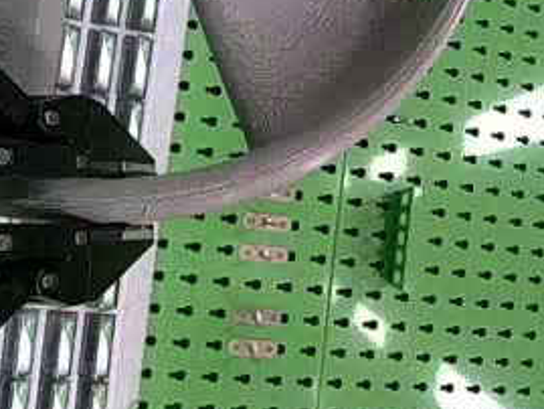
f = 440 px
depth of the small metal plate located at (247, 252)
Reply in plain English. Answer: Roughly 69.3 cm.
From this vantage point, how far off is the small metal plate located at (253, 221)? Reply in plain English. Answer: I'd estimate 69.7 cm.
